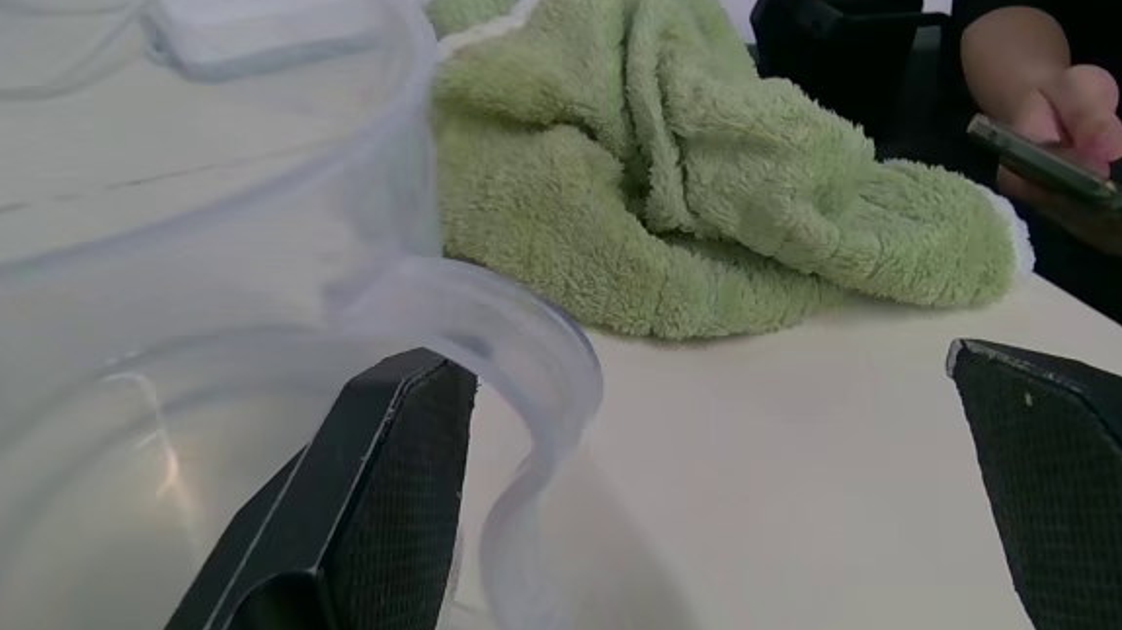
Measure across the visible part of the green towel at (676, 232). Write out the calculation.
Physical size ~ 8.1 cm
Endpoints: (604, 329), (789, 82)
Size in the image = sqrt((789 - 604)**2 + (329 - 82)**2) = 309 px
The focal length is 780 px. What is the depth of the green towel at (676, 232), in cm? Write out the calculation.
Distance from the camera = focal length * physical size / size in the image = 780 * 8.1 / 309 = 20.4 cm
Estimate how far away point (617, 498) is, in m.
0.169
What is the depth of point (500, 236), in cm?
20.6
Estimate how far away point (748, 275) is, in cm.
21.5
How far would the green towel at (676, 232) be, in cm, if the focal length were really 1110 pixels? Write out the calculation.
Distance from the camera = focal length * physical size / size in the image = 1110 * 8.1 / 309 = 29.1 cm
